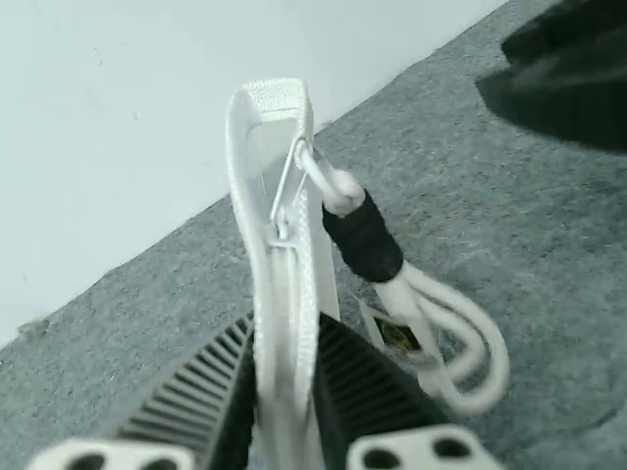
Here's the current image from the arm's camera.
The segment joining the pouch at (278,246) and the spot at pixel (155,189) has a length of 42 centimeters.
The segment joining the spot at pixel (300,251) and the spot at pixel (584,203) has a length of 24 centimeters.
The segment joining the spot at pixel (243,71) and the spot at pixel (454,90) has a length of 22 centimeters.
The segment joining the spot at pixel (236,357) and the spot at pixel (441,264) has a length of 22 centimeters.
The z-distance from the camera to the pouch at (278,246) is 12 centimeters.
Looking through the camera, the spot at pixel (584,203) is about 28 centimeters away.
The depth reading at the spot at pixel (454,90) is 43 centimeters.
